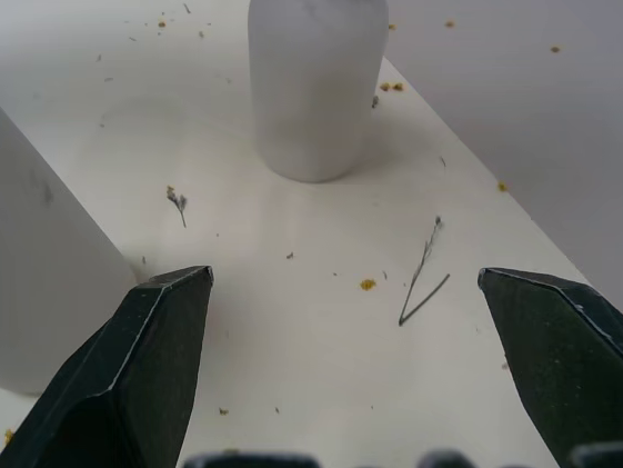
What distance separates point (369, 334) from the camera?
9.20 inches

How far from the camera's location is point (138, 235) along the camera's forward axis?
256 millimetres

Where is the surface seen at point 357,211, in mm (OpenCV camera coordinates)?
(29, -14, 279)

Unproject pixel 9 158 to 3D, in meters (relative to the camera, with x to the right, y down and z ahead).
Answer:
(-0.092, -0.023, 0.132)

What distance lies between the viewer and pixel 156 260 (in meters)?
0.247

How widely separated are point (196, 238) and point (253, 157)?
7.2 cm

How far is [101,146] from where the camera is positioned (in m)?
0.290

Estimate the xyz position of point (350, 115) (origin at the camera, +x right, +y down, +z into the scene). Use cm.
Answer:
(2.2, -6.8, 25.2)

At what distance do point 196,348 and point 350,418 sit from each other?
0.463 ft

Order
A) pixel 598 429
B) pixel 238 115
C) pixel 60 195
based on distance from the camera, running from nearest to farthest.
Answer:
pixel 598 429 → pixel 60 195 → pixel 238 115

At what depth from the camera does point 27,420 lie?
55 mm

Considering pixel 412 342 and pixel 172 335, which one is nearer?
pixel 172 335

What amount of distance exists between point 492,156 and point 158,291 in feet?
0.967

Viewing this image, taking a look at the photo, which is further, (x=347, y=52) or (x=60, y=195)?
(x=347, y=52)

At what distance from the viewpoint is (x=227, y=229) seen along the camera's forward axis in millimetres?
263

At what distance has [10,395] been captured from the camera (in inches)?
7.87

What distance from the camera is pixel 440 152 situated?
0.314 meters

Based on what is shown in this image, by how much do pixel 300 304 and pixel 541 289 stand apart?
0.556 ft

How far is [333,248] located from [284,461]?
8.46 inches

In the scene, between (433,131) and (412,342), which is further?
(433,131)

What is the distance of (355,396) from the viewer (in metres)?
0.215

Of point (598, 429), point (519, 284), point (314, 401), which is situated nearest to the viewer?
point (598, 429)

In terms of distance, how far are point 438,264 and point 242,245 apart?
0.381 feet
